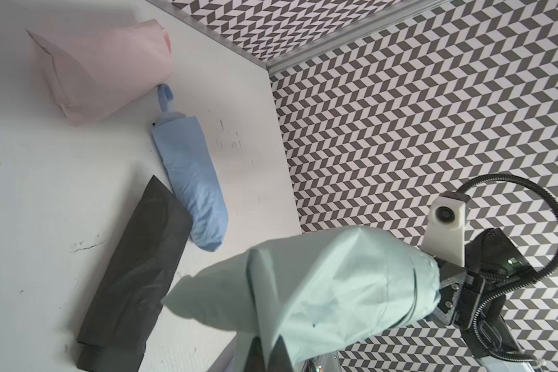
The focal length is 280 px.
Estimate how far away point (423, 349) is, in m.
0.789
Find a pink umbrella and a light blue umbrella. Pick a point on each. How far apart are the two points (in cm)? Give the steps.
Pink umbrella: pixel (103, 67), depth ≈ 28.2 cm
Light blue umbrella: pixel (192, 175), depth ≈ 36.1 cm
Difference in the image plane ≈ 12.6 cm
Depth difference = 36.1 - 28.2 = 7.9 cm
Straight-line distance = √(difference in the image plane² + depth difference²) = √(12.6² + 7.9²) = 14.9 cm
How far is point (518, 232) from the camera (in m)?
0.642
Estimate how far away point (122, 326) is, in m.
0.250
